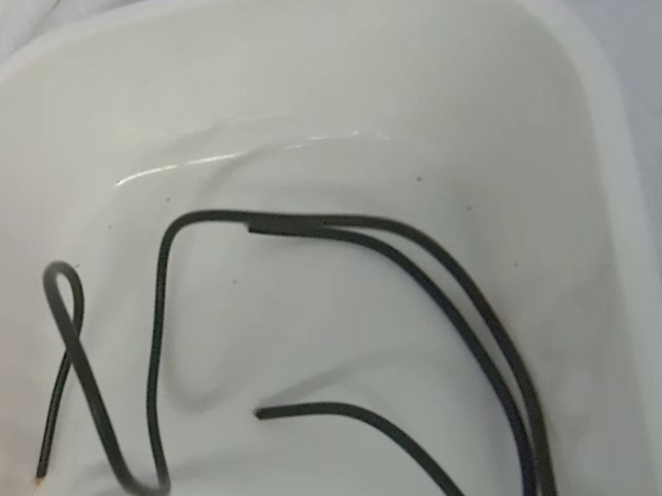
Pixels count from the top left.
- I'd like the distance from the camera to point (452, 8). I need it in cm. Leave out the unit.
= 18.1
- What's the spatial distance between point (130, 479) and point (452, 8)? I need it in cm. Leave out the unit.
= 14.4
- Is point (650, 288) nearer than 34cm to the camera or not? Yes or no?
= yes
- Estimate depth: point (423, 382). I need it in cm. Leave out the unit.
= 20.6
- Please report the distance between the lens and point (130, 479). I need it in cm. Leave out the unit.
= 20.2
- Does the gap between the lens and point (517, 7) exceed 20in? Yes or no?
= no
